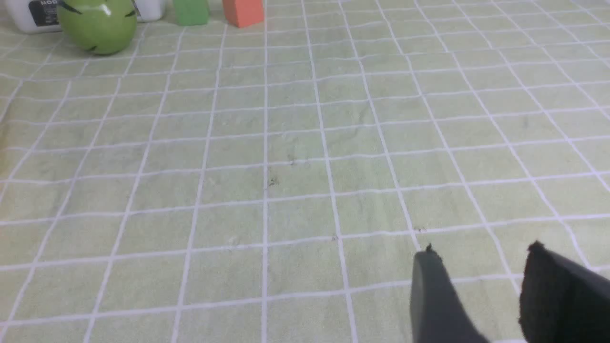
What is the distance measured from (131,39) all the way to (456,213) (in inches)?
15.87

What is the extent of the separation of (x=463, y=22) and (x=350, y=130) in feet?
0.77

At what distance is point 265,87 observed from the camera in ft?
1.39

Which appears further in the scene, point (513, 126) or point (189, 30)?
point (189, 30)

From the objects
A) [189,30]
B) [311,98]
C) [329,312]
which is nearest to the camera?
[329,312]

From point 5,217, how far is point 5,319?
3.66 inches

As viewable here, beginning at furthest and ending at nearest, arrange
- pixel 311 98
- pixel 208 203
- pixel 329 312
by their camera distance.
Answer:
pixel 311 98
pixel 208 203
pixel 329 312

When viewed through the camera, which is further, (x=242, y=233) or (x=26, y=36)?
(x=26, y=36)

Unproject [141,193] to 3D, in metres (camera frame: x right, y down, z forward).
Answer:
(-0.123, 0.014, 0.325)

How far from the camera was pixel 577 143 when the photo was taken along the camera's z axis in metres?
0.33

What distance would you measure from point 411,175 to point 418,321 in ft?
0.77

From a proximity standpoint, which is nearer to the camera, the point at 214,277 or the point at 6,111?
the point at 214,277

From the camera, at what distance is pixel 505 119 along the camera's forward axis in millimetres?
359

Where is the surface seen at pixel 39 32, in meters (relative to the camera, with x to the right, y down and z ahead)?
(-0.337, -0.180, 0.546)

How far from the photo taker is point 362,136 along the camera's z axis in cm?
35.5

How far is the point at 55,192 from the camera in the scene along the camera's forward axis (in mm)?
331

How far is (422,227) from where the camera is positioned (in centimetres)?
28.4

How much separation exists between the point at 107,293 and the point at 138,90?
0.781 ft

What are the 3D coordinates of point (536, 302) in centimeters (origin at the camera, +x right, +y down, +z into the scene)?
(5.9, 3.3, 11.1)

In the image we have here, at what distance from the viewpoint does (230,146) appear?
35.9 cm

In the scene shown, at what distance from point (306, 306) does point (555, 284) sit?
165 millimetres

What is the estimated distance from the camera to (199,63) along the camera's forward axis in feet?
1.53

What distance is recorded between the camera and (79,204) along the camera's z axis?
1.052 feet
